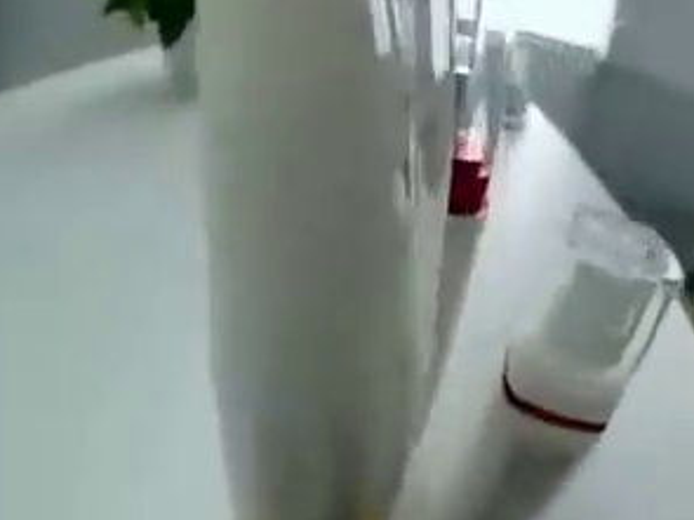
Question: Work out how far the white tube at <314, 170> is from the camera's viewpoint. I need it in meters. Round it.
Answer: The camera is 0.05 meters from the white tube at <314, 170>.

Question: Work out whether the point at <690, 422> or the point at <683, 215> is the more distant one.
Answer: I'd go with the point at <683, 215>.

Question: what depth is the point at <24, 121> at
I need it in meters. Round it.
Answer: That's 0.65 meters.

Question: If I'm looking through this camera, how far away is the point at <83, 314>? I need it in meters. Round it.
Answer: About 0.25 meters.

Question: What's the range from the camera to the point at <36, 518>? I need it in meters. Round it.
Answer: That's 0.14 meters.

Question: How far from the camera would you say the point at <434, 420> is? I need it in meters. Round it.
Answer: 0.21 meters or so.

